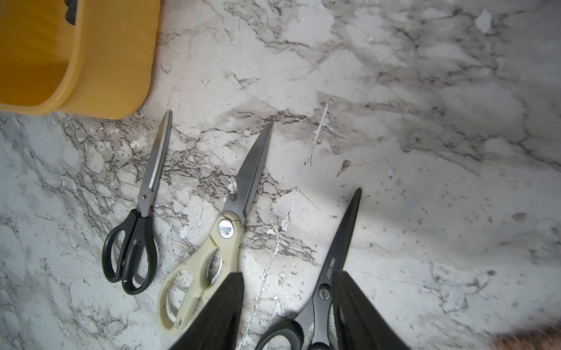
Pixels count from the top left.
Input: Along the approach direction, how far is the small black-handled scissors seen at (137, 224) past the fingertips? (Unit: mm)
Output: 82mm ahead.
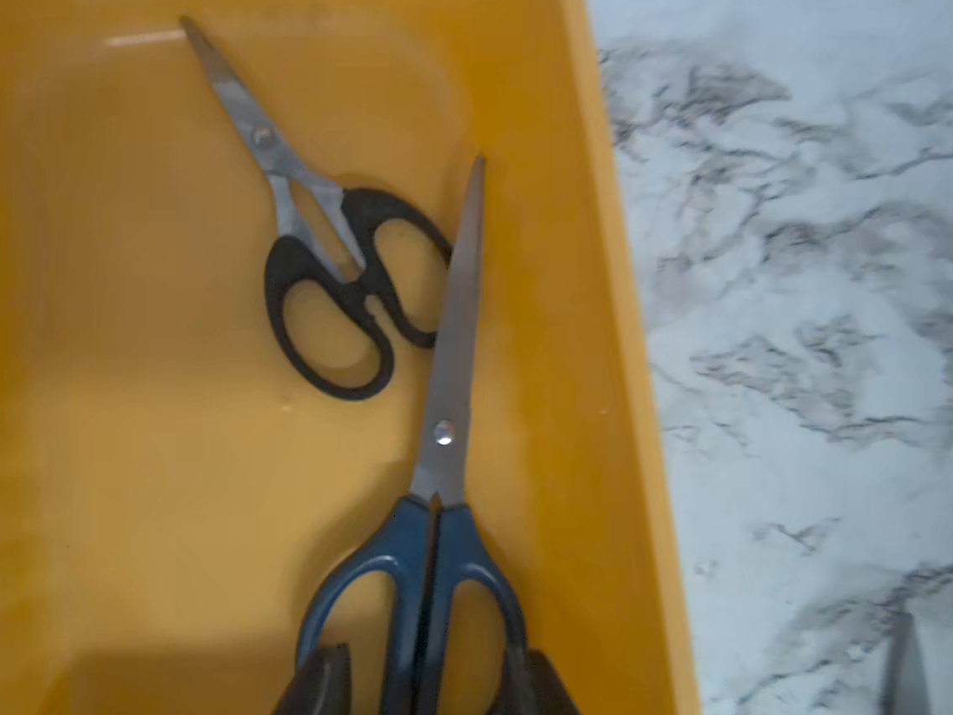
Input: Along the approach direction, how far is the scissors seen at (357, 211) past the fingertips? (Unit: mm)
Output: 114mm ahead.
